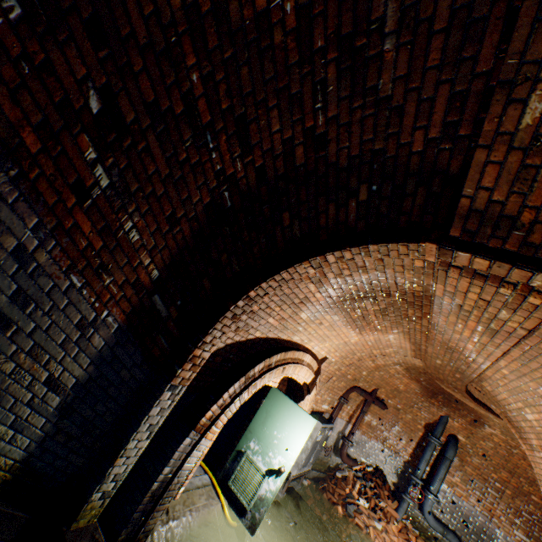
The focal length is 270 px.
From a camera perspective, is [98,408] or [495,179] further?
[98,408]

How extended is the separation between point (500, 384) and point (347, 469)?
6.24m

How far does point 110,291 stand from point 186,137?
1377 millimetres

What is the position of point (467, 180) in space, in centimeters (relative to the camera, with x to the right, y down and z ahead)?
(140, -64, 193)

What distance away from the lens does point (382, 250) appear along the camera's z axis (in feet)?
8.46

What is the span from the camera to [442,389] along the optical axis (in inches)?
314

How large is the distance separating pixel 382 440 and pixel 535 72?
10519 mm

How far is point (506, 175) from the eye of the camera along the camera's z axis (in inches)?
69.7

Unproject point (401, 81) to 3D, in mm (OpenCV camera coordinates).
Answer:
(890, -1287, 1843)

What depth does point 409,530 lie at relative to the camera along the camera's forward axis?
8102 millimetres

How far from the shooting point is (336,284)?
3449 millimetres

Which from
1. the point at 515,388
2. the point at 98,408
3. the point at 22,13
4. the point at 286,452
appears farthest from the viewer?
the point at 286,452

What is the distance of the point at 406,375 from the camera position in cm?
807

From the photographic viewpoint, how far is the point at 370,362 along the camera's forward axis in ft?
24.1

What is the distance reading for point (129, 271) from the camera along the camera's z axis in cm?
227

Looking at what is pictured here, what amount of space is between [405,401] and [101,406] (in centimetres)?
929

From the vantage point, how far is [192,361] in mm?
2906

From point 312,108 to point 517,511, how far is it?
12068 mm

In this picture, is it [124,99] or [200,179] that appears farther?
[200,179]

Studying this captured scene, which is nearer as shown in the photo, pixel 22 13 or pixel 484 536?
pixel 22 13

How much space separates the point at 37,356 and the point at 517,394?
607 centimetres

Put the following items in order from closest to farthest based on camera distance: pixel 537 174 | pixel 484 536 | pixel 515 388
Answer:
1. pixel 537 174
2. pixel 515 388
3. pixel 484 536

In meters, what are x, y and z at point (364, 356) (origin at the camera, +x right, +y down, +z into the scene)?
(2.35, 2.14, 6.80)
